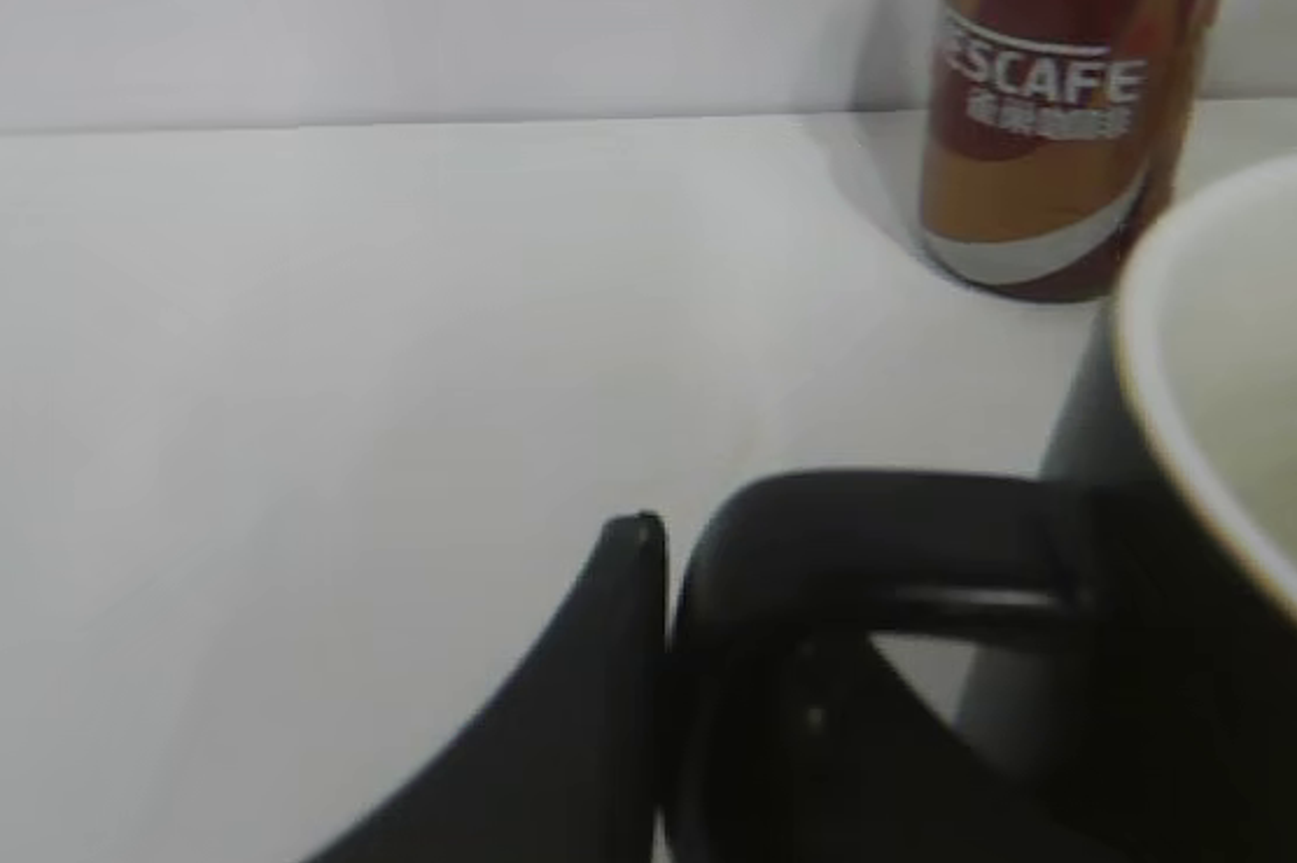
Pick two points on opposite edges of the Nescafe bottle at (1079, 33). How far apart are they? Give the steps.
True span ≈ 5.2 cm
Edges: (940, 17), (1202, 49)
Span in pixels = √((1202 − 940)² + (49 − 17)²) = 264 px
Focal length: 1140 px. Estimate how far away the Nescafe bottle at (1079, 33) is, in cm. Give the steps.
Depth = focal length × true span ÷ span in pixels = 1140 × 5.2 ÷ 264 = 22.5 cm
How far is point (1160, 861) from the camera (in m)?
0.082
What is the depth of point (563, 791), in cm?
7.1
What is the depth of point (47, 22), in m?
0.325
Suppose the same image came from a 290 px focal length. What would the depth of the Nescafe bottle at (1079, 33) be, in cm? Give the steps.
Depth = focal length × true span ÷ span in pixels = 290 × 5.2 ÷ 264 = 5.7 cm
